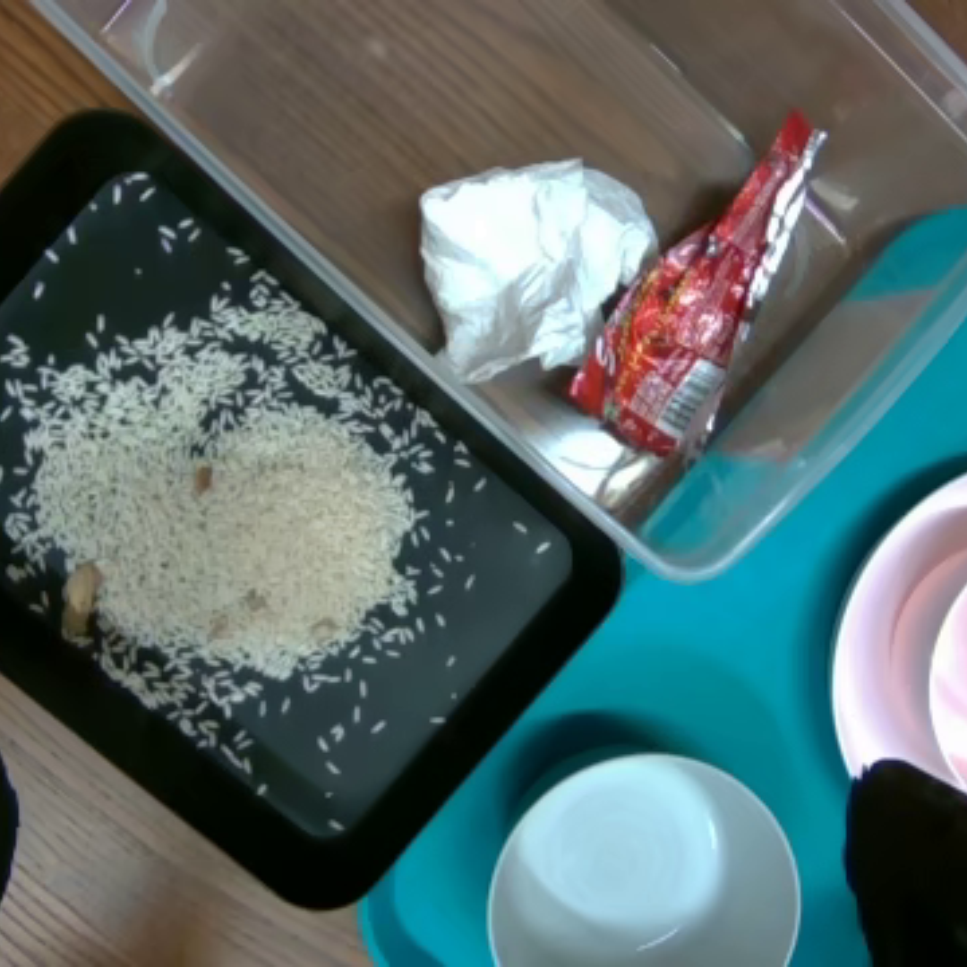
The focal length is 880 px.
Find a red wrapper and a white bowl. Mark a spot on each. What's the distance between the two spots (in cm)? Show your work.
Red wrapper: at (651, 380), depth ≈ 34.5 cm
White bowl: at (643, 877), depth ≈ 37.1 cm
Difference across the image ≈ 20.9 cm
Depth difference = 37.1 − 34.5 = 2.6 cm
Total distance = √(difference across the image² + depth difference²) = √(20.9² + 2.6²) = 21.1 cm
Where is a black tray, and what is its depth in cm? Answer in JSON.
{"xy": [315, 858], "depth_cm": 36.0}
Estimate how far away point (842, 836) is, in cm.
38.1
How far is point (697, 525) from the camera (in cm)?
31.2
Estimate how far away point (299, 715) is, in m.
0.36
